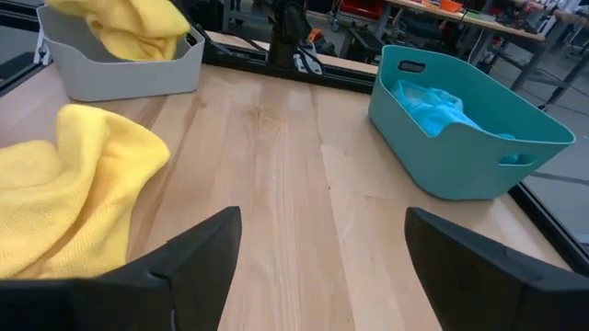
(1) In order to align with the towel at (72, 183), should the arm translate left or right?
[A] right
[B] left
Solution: [B]
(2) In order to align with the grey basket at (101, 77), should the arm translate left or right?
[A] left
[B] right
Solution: [A]
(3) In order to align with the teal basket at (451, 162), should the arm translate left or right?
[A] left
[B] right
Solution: [B]
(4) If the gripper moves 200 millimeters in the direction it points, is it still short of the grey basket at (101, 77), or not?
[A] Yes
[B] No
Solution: [A]
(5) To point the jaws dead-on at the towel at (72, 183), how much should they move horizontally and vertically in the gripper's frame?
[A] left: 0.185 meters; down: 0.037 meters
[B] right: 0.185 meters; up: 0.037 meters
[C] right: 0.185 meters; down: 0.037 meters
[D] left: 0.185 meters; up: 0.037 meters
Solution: [A]
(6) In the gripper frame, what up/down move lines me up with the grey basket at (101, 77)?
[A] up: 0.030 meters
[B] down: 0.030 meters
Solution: [A]
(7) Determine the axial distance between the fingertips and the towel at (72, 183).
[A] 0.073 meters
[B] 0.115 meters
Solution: [B]
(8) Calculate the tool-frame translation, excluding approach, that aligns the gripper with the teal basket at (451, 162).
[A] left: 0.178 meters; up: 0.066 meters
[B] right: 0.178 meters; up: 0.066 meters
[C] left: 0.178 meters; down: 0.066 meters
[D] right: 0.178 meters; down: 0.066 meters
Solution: [D]
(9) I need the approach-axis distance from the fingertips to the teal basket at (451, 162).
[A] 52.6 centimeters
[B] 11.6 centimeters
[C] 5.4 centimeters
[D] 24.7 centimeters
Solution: [D]
